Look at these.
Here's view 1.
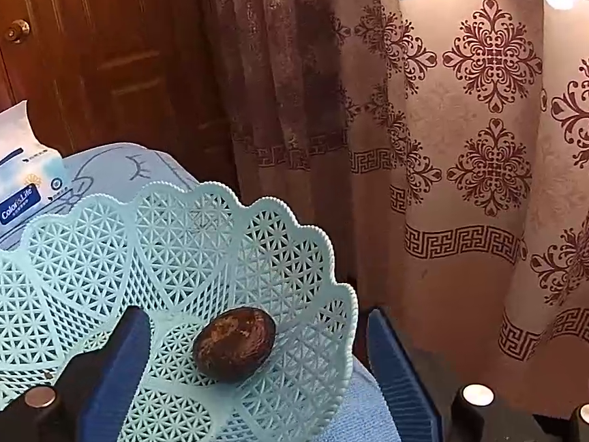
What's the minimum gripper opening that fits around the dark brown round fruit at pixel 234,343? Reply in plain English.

The dark brown round fruit at pixel 234,343: about 0.042 m.

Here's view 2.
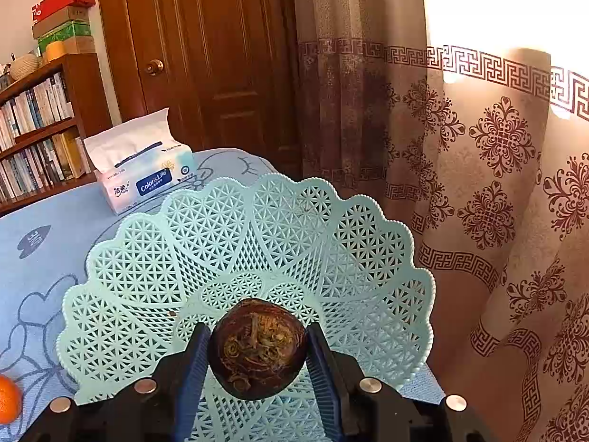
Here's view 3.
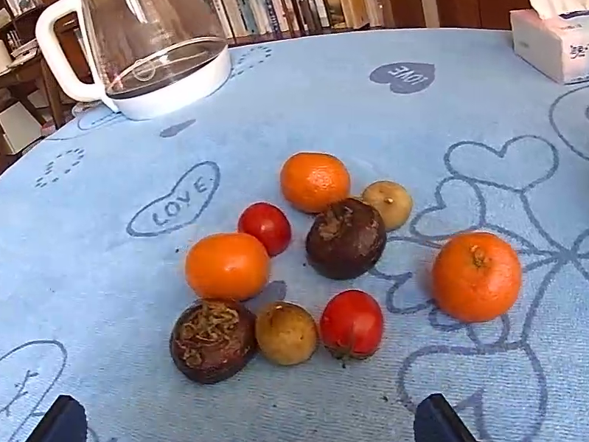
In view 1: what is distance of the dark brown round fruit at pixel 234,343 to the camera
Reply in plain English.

About 0.184 m from the camera.

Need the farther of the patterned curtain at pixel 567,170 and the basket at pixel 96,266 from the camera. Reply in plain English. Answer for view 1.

The patterned curtain, I'd say.

